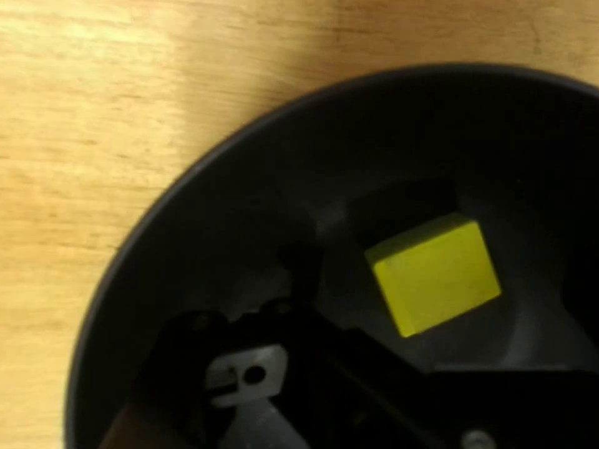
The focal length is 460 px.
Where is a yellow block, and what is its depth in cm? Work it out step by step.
Pixel: (430, 262)
Edge pixels: (383, 294), (486, 249)
Size in pixels = sqrt((486 - 383)^2 + (294 - 249)^2) = 112 px
Physical size ≈ 3.6 cm
Depth = focal length * physical size / size in pixels = 460 * 3.6 / 112 = 14.8 cm
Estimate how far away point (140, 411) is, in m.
0.081
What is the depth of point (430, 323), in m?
0.149
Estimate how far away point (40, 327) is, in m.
0.159
